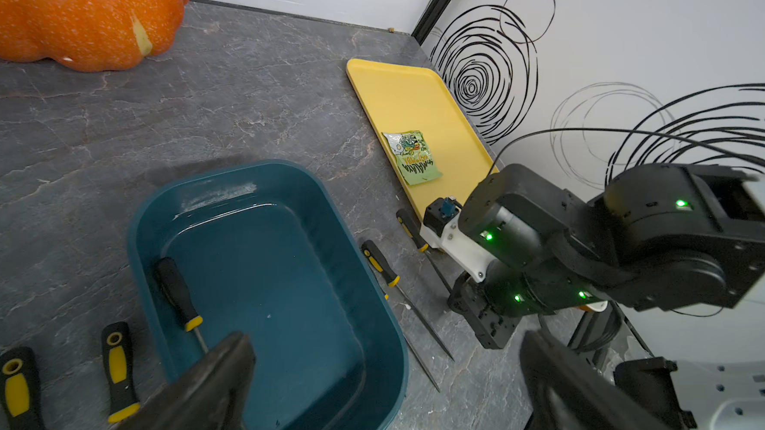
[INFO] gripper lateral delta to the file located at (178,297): 172 mm to the left.
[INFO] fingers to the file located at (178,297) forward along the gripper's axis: 110 mm.
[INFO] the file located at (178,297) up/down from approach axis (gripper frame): 102 mm down.
